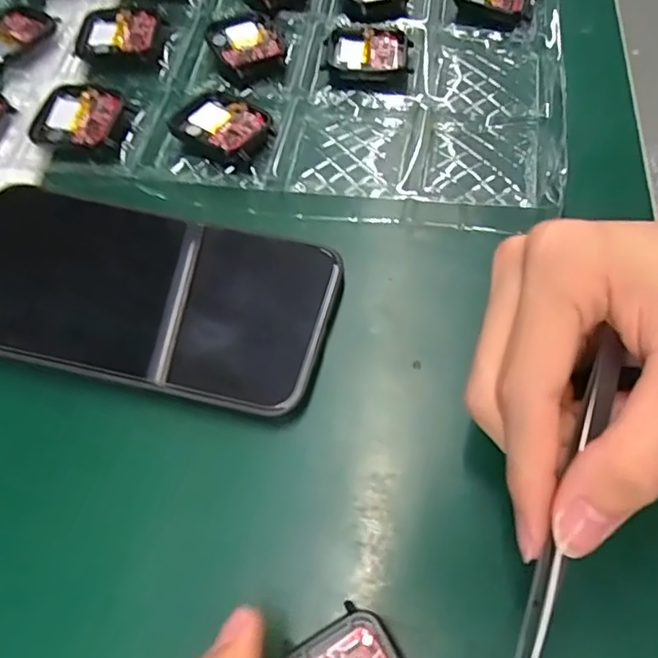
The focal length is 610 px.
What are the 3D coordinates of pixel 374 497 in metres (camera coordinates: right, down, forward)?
(0.018, 0.062, 0.234)

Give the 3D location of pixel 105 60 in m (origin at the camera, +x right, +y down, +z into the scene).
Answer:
(-0.118, -0.145, 0.337)

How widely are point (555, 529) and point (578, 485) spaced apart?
15 mm

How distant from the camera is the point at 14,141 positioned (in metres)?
0.32

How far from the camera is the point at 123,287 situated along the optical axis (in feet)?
0.89

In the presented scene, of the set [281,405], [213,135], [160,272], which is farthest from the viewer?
[213,135]

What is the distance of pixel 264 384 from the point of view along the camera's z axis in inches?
9.69

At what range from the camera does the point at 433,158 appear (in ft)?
0.96

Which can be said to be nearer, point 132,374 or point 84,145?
point 132,374

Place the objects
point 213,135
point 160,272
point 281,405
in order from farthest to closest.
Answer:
point 213,135, point 160,272, point 281,405

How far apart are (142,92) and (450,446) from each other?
24.4cm

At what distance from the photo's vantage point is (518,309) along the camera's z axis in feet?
0.61

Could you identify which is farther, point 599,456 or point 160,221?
point 160,221

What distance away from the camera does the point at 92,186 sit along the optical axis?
30.1cm

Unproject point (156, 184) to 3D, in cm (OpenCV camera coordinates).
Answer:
(-8.0, -6.9, 29.8)

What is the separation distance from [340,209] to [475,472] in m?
0.13

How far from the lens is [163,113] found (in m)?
0.33

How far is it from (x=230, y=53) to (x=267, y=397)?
0.20 meters

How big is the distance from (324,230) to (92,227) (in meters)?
0.10

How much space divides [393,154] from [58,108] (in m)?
0.17

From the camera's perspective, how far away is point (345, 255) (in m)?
0.28

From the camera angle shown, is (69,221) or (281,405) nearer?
(281,405)

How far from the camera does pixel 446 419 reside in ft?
0.79
